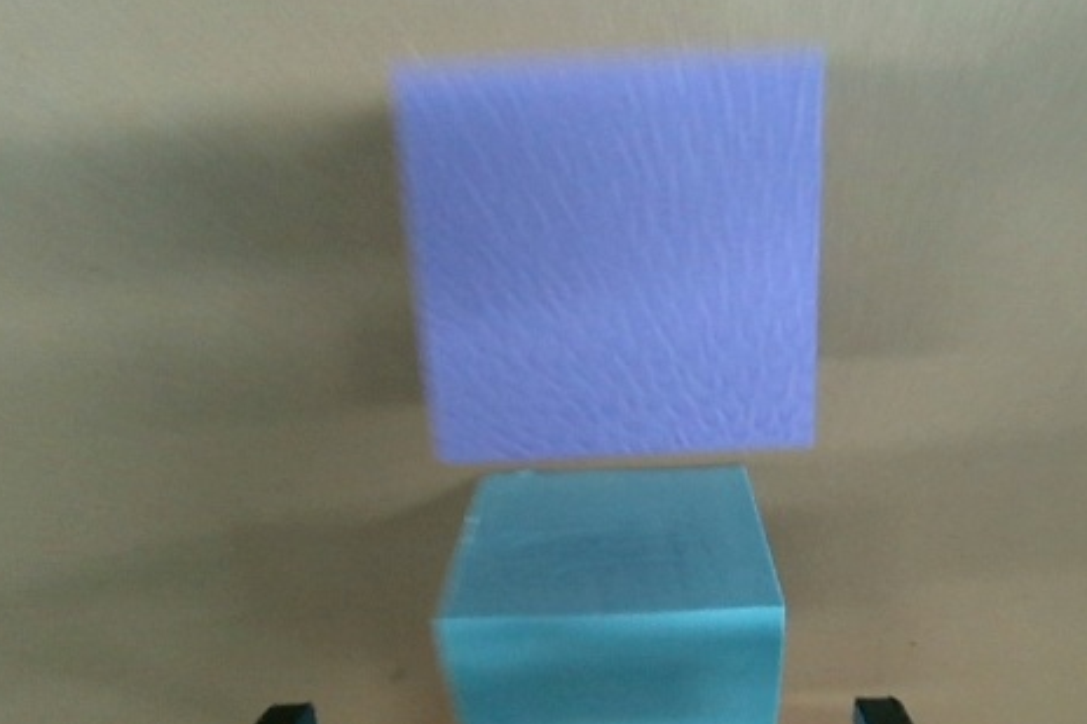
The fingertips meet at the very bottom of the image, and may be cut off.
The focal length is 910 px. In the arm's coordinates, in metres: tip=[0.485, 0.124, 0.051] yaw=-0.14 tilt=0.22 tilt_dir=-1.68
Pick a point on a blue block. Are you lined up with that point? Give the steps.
Blue block: at (612, 675)
Spot straight below the gripper: (587, 718)
Error right in the image ≈ 0.005 m
Error up in the image ≈ 0.013 m
Image right, in the arm's axes = (cos(yaw), sin(yaw)) = (cos(-0.14), sin(-0.14)) = (0.990, -0.140)
Image up, in the arm's axes = (-sin(yaw), cos(yaw)) = (0.140, 0.990)
Move = error right · image right + error up · image up = 0.005 · (0.990, -0.140) + 0.013 · (0.140, 0.990) = (0.007, 0.012) m
Goal = tip + move = (0.485, 0.124) + (0.007, 0.012) = (0.492, 0.136) m
Distance to move = √(0.007² + 0.012²) = 0.014 m
Lined up (within 0.02 m)? 0.014 < 0.02, so yes
